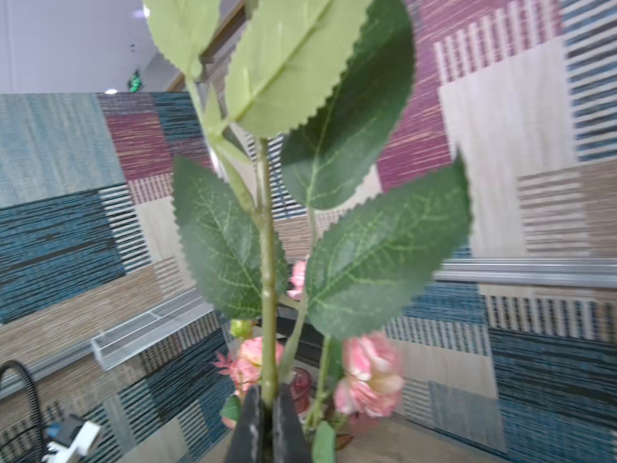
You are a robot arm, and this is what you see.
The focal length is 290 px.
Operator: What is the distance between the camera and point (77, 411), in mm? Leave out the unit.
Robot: 596
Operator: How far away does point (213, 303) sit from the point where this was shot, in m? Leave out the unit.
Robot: 0.087
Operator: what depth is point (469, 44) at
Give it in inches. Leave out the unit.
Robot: 18.3
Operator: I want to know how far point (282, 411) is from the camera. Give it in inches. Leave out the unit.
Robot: 3.1
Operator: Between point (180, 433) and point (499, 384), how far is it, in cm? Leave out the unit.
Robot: 77.9
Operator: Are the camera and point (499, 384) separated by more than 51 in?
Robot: no
